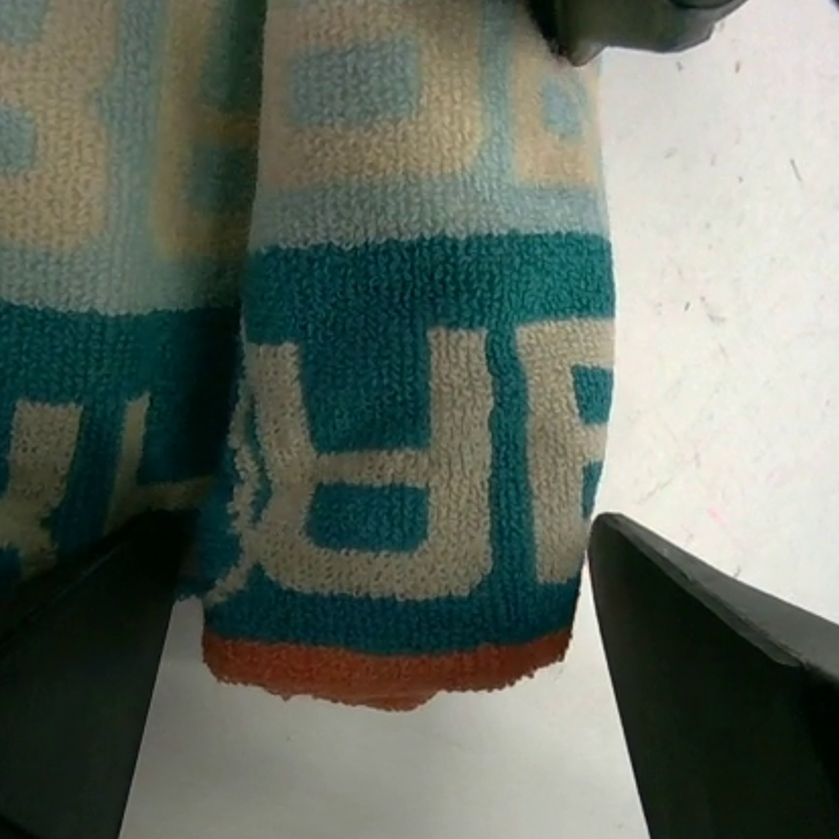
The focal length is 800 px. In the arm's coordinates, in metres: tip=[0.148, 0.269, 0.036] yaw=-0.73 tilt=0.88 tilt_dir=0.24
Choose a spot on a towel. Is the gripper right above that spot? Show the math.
Towel: pixel (224, 232)
Spot straight below the gripper: (388, 543)
Error right in the picture ≈ -0.027 m
Error up in the picture ≈ 0.055 m
Picture right, in the arm's axes = (cos(yaw), sin(yaw)) = (cos(-0.73), sin(-0.73)) = (0.745, -0.667)
Picture up, in the arm's axes = (-sin(yaw), cos(yaw)) = (0.667, 0.745)
Move = error right × picture right + error up × picture up = -0.027 × (0.745, -0.667) + 0.055 × (0.667, 0.745) = (0.017, 0.059) m
Goal = tip + move = (0.148, 0.269) + (0.017, 0.059) = (0.165, 0.328) m
Length of the move = √(0.017² + 0.059²) = 0.061 m
Lined up (within 0.02 m)? 0.061 ≥ 0.02, so no
